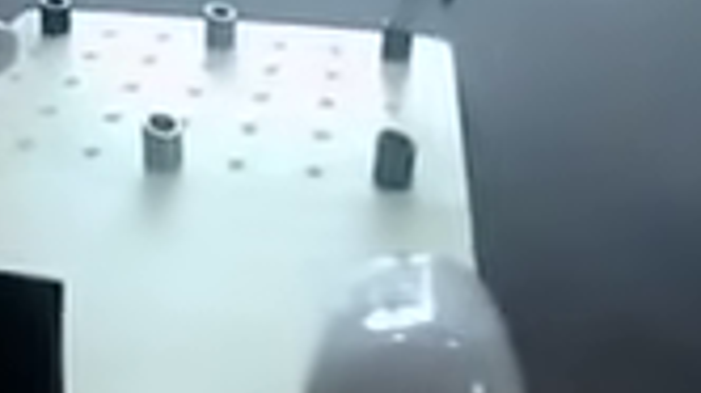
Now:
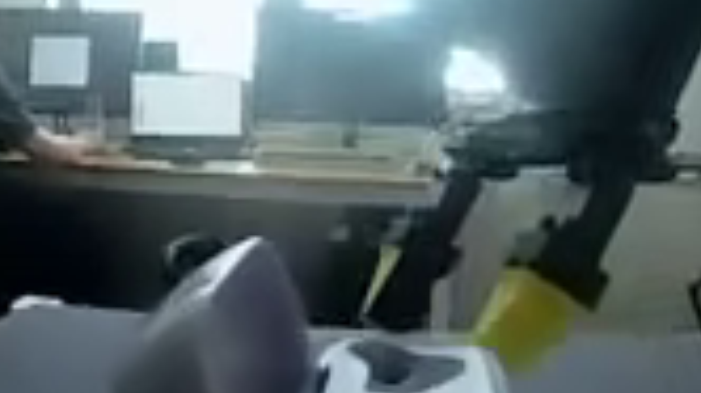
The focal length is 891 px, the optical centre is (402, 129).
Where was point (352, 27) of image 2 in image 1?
out of view
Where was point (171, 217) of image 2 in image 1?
out of view
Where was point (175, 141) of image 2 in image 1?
out of view
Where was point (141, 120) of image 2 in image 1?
out of view
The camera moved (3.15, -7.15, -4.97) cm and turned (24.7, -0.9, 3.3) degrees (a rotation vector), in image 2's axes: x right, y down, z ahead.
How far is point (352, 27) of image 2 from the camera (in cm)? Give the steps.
Same point in image 1: out of view, so can't triangulate
Depth by eye ≈ 256.4 cm
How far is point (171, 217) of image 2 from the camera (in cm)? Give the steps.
Same point in image 1: out of view, so can't triangulate
Depth by eye ≈ 223.1 cm
